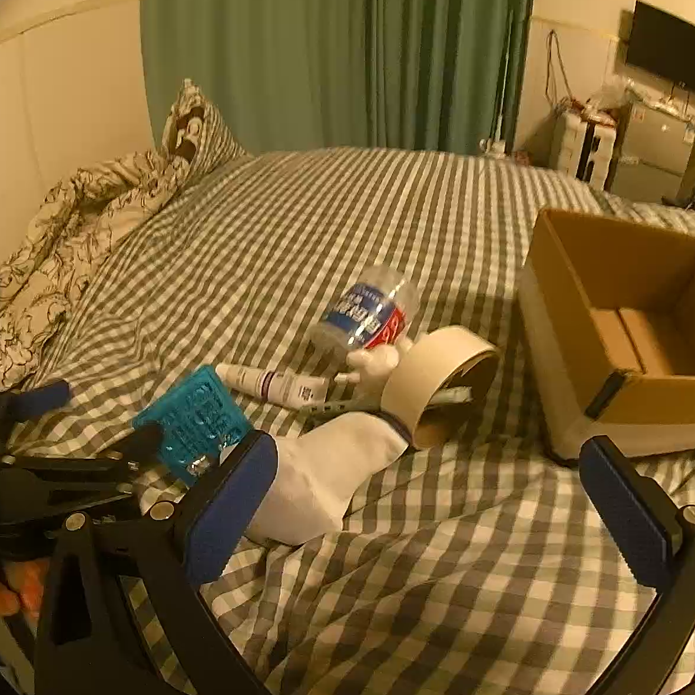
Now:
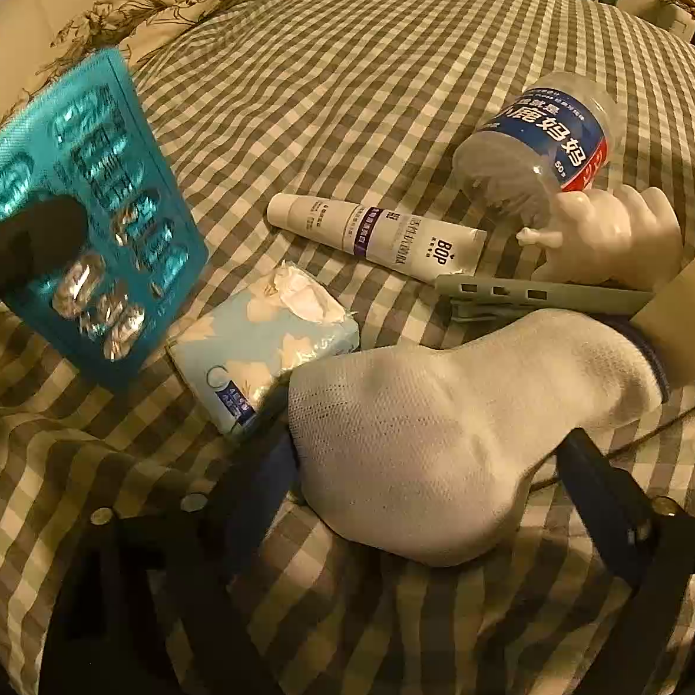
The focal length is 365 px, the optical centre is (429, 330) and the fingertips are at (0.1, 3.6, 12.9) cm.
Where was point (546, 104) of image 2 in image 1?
[355, 296]
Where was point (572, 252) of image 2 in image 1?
[366, 382]
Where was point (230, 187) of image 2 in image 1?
[192, 358]
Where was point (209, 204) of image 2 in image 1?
[181, 369]
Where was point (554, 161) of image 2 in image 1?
[356, 333]
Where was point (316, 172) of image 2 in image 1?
[241, 348]
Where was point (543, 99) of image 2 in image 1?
[355, 292]
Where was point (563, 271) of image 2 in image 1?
[366, 392]
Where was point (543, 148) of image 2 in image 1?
[349, 327]
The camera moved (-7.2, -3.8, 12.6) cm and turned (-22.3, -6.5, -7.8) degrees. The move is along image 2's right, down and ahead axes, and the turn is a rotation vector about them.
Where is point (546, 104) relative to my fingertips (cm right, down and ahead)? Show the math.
In image 1: (355, 296)
Lens distortion: too large to triangulate
Depth by eye: about 14.5 cm
Right of the camera: about 5.7 cm
Down from the camera: about -10.9 cm
From the fingertips = (right, down, depth) - fingertips = (5.7, -10.9, 14.5) - (0.1, 3.6, 12.9) = (5.6, -14.5, 1.6) cm
Between the fingers? no
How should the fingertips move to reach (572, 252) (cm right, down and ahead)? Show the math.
In image 1: (366, 382)
Lens distortion: too large to triangulate
Depth by eye: about 13.7 cm
Right of the camera: about 5.8 cm
Down from the camera: about -3.1 cm
From the fingertips = (right, down, depth) - fingertips = (5.8, -3.1, 13.7) - (0.1, 3.6, 12.9) = (5.7, -6.7, 0.8) cm
Between the fingers? no
